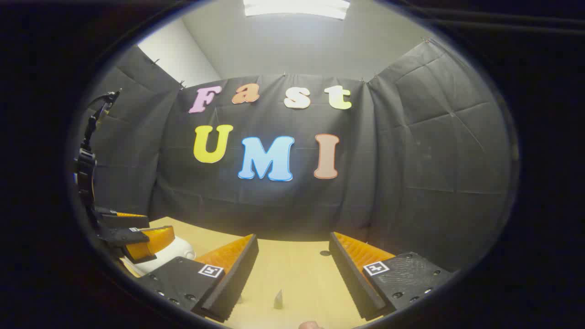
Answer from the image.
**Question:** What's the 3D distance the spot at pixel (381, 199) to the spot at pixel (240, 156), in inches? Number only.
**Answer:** 40

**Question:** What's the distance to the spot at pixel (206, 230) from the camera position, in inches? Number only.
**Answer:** 29

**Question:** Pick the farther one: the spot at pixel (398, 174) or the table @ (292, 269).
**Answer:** spot at pixel (398, 174)

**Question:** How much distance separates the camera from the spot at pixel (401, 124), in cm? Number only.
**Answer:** 72

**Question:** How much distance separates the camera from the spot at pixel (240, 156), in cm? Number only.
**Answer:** 96

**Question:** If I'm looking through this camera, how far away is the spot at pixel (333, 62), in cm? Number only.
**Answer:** 185

